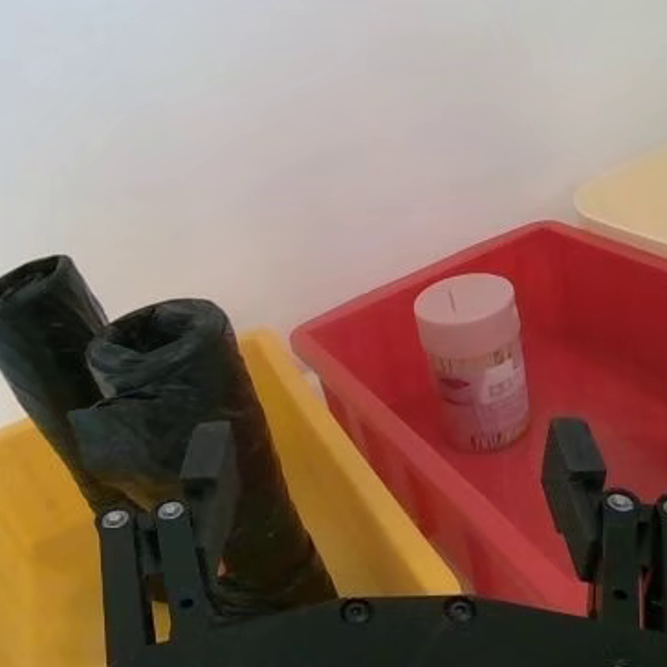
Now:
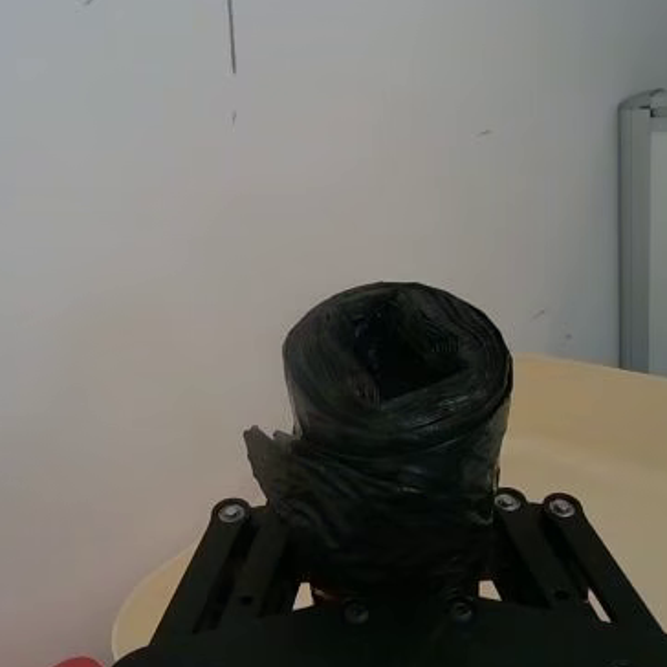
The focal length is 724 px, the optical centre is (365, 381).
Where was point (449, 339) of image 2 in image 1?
moved
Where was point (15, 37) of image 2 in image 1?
out of view
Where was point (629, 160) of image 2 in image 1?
out of view
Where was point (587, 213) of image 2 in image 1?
out of view
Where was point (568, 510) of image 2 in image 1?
on the gripper
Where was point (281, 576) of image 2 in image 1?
on the gripper
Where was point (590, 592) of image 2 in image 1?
on the gripper
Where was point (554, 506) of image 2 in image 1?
on the gripper
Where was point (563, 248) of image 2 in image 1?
out of view
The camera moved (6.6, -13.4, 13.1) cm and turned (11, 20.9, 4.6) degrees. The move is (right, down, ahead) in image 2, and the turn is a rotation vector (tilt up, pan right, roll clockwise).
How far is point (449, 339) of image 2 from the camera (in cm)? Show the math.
In image 1: it moved, so can't triangulate
Depth by eye ≈ 13.4 cm
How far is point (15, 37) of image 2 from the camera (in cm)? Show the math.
In image 1: out of view, so can't triangulate
Depth by eye ≈ 35.1 cm
